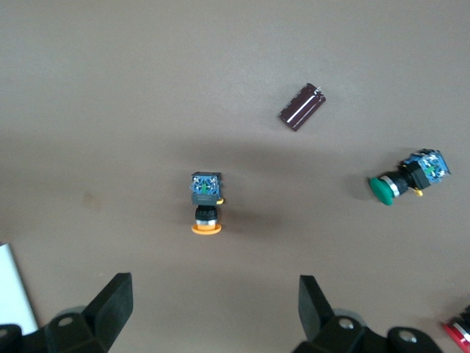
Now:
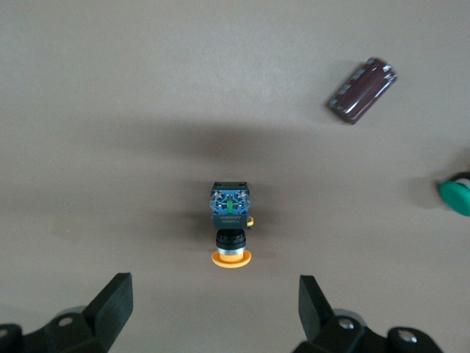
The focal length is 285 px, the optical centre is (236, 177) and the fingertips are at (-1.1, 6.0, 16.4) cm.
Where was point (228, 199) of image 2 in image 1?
[203, 183]
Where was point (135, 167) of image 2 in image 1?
[141, 158]
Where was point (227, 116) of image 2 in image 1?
[206, 123]
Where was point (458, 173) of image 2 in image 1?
[385, 172]
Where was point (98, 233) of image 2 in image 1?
[113, 207]
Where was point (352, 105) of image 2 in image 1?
[291, 117]
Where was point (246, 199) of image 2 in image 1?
[216, 184]
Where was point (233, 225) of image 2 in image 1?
[206, 202]
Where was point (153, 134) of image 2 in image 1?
[154, 135]
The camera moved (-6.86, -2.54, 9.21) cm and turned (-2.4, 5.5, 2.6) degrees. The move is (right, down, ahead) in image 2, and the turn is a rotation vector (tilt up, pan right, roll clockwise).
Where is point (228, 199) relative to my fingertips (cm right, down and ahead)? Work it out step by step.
In image 1: (203, 183)
Lens distortion: small
With the camera's turn undone = (203, 183) rotated by (2.4, -5.5, -2.6) degrees = (175, 173)
Shift in x = 175 - 228 = -53 px
Pixels from centre = 175 - 236 = -61 px
Depth = (focal length * move right - pixels from centre * move ahead) / shift = (285 * (-6.86) - (-61) * 9.21) / (-53) = (-1955.1 - (-561.81)) / (-53) = -1393.29 / (-53) = 26.3 cm
Right of the camera = (x - centre x) * depth / focal length = (228 - 236) * 26.3 / 285 = -0.7 cm
Down from the camera = (y - centre y) * depth / focal length = (199 - 177) * 26.3 / 285 = 2.0 cm
From the fingertips = (right, down, depth) - fingertips = (-0.7, 2.0, 26.3) - (-1.1, 6.0, 16.4) = (0.4, -4.0, 9.9) cm
Between the fingers? no
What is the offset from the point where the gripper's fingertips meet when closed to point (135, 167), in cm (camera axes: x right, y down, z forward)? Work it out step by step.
In image 1: (141, 158)
Lens distortion: small
With the camera's turn undone = (141, 158) rotated by (2.4, -5.5, -2.6) degrees = (108, 150)
Shift in x = 108 - 135 = -27 px
Pixels from centre = 108 - 236 = -128 px
Depth = (focal length * move right - pixels from centre * move ahead) / shift = (285 * (-6.86) - (-128) * 9.21) / (-27) = (-1955.1 - (-1178.88)) / (-27) = -776.22 / (-27) = 28.7 cm
Right of the camera = (x - centre x) * depth / focal length = (135 - 236) * 28.7 / 285 = -10.2 cm
Down from the camera = (y - centre y) * depth / focal length = (167 - 177) * 28.7 / 285 = -1.0 cm
From the fingertips = (right, down, depth) - fingertips = (-10.2, -1.0, 28.7) - (-1.1, 6.0, 16.4) = (-9.1, -7.0, 12.3) cm
Between the fingers? no
